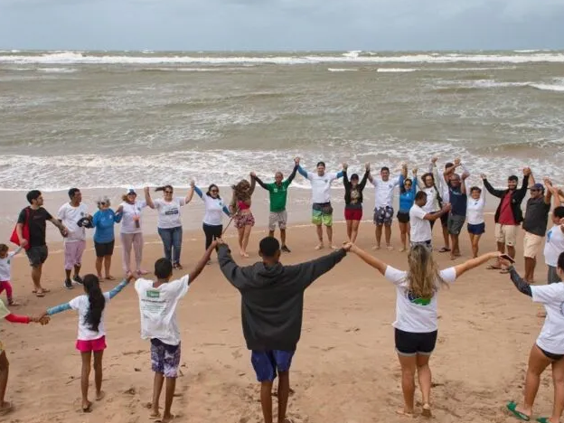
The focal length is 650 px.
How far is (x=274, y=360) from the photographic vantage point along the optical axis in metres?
5.06

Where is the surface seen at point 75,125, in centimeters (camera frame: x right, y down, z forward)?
(-843, -352, 2609)

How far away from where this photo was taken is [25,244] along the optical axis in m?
9.14

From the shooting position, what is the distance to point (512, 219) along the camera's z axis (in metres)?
10.4

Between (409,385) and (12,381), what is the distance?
3947 millimetres

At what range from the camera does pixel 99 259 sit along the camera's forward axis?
10110 millimetres

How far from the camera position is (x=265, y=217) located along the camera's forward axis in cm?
1370

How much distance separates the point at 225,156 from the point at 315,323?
1307 cm

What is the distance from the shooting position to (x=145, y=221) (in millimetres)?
13320

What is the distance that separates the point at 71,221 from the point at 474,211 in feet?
21.4

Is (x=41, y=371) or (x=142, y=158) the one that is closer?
(x=41, y=371)

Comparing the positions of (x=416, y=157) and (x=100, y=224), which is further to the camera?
(x=416, y=157)

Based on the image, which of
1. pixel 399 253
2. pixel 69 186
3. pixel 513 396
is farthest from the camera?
pixel 69 186

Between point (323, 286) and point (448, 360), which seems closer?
point (448, 360)

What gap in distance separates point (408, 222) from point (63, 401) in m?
7.44

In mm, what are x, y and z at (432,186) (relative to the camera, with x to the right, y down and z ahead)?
(2530, -417, 10983)

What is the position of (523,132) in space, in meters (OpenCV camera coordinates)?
(9.02, -2.95, 24.54)

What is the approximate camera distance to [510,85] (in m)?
40.7

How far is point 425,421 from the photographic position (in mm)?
5473

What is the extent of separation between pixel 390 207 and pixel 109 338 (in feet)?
19.0

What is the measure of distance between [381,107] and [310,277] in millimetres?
27096

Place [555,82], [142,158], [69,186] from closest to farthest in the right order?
[69,186] → [142,158] → [555,82]

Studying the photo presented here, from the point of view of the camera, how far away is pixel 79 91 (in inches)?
1495
